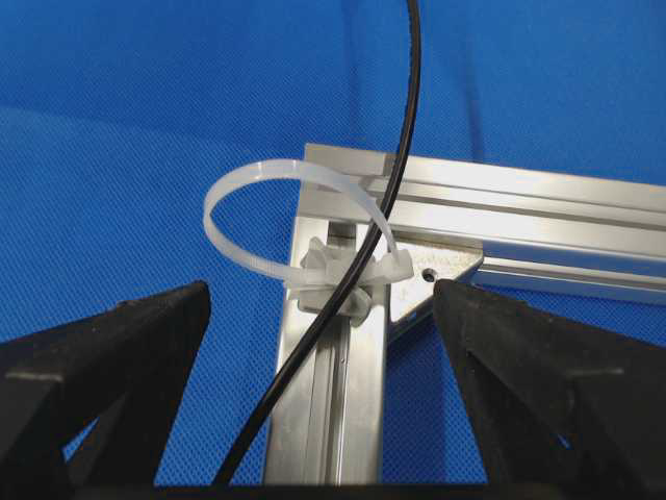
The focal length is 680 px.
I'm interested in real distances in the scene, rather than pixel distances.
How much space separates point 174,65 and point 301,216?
0.344 feet

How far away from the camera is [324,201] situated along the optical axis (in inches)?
8.03

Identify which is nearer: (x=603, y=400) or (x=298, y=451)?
(x=603, y=400)

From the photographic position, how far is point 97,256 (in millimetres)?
219

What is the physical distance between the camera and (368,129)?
257mm

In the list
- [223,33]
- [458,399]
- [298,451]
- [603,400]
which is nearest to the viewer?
[603,400]

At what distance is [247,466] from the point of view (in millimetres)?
191

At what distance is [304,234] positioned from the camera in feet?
0.648

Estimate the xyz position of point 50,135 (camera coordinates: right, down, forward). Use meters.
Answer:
(-0.100, -0.044, 0.242)

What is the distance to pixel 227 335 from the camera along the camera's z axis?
0.210m

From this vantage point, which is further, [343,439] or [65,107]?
[65,107]

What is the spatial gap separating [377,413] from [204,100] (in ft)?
0.472

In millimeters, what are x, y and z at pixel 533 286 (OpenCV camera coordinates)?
(67, 9, 221)

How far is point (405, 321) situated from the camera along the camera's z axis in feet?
0.643

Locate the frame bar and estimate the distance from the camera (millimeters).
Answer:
(333,418), 175 millimeters

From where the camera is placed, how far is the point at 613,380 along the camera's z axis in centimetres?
9.0

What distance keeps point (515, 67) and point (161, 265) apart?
6.59 inches

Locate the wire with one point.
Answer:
(354, 271)
